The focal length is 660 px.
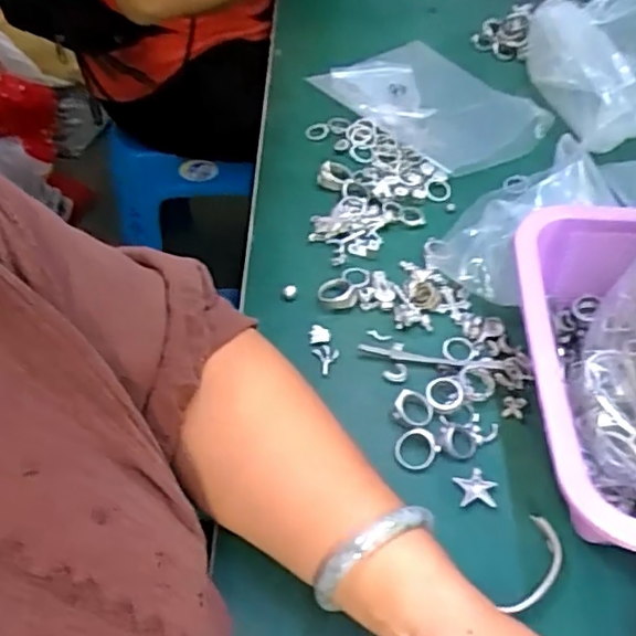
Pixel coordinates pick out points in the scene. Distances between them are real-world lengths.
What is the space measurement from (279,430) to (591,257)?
0.795 ft

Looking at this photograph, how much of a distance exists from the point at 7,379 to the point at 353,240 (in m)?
0.321

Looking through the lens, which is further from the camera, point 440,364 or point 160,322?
point 440,364

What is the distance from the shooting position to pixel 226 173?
977 mm

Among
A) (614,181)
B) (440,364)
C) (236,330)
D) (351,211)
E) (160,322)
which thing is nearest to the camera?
(160,322)

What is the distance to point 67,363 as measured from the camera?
0.249 metres

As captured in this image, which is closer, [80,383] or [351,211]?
[80,383]

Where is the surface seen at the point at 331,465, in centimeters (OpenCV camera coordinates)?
(0.7, 7.4, 33.2)

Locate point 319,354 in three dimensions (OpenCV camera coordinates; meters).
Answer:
(0.001, 0.025, 0.446)

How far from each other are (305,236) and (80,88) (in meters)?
1.186

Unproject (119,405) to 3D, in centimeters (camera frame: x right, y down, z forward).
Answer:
(-8.2, 3.7, 27.6)

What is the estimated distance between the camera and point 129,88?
803 millimetres

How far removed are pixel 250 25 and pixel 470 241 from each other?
561mm

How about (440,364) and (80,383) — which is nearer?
(80,383)

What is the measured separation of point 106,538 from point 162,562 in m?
0.031

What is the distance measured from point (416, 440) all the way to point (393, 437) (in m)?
0.014

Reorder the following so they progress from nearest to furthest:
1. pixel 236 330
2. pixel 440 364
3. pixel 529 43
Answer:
1. pixel 236 330
2. pixel 440 364
3. pixel 529 43

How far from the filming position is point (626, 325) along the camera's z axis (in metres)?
0.363

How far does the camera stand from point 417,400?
0.419 metres

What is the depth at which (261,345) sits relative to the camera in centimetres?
37.4

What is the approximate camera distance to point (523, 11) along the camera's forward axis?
661mm

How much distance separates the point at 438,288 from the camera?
1.575ft

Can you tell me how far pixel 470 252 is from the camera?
18.62 inches
